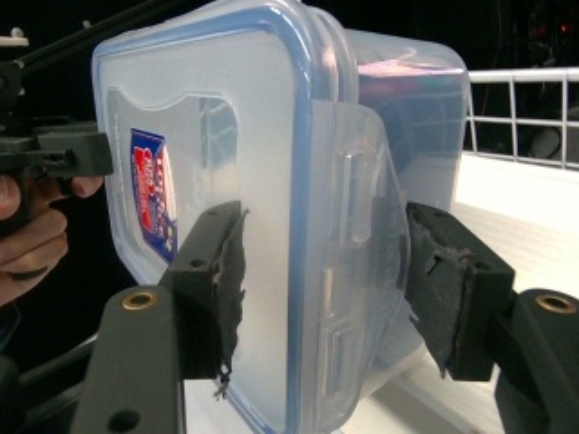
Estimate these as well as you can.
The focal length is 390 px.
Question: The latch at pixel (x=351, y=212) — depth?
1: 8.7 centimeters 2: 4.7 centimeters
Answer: 1

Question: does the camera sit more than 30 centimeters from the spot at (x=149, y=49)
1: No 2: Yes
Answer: 1

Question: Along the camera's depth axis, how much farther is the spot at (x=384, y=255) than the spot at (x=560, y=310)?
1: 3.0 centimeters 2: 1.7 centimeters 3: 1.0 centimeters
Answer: 1

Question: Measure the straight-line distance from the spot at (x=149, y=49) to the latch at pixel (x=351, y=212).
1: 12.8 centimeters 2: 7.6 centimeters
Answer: 1

